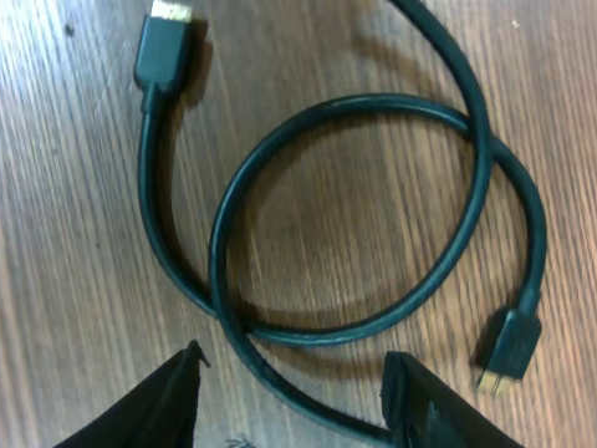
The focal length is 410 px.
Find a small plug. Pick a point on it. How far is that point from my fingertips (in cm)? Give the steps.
Where the fingertips would meet: at (296, 371), depth ≈ 9.5 cm
Small plug: at (513, 331), depth ≈ 12.6 cm
Ahead = object depth - fingertip depth = 12.6 - 9.5 = 3.1 cm
Right of the fingertips ≈ 6.8 cm
Down from the fingertips ≈ -0.1 cm
Distance = √(ahead² + right² + down²) = √(3.1² + 6.8² + (-0.1)²) = 7.5 cm
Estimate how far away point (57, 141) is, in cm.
12.5
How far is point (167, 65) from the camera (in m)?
0.12
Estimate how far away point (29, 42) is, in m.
0.12
